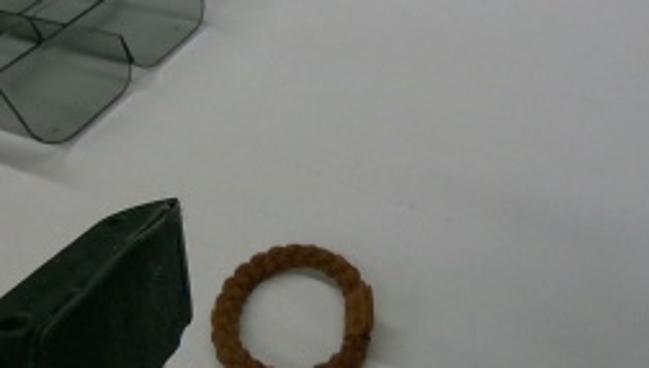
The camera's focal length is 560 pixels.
Does the point at (467, 315) appear closer to the camera than the point at (464, 122) in this picture? Yes or no?
Yes.
Which sits closer to the camera, the point at (428, 196) or the point at (276, 63), in this frame?
The point at (428, 196).
The point at (562, 330) — depth?
~16.4 centimeters.
How far away does the point at (493, 34) sit from the point where this was shot?
~27.8 centimeters.
What distance separates the point at (220, 163) from the camera?
~23.9 centimeters.
Could you work out the distance between the point at (493, 34) and the point at (220, 163)?
~15.1 centimeters.
